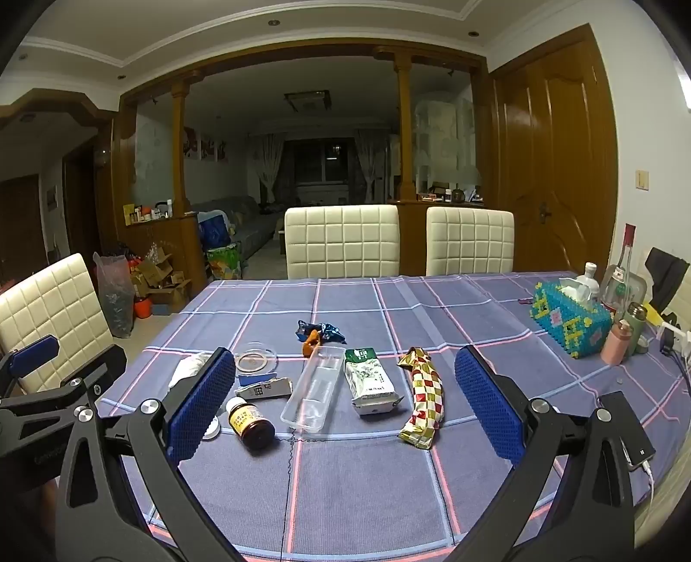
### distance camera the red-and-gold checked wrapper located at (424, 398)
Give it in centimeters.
29.9 centimetres

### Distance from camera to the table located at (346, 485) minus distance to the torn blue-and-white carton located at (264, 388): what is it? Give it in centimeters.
-12.0 centimetres

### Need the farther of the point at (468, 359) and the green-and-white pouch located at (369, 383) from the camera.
the green-and-white pouch located at (369, 383)

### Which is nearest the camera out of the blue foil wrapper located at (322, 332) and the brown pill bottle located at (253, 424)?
the brown pill bottle

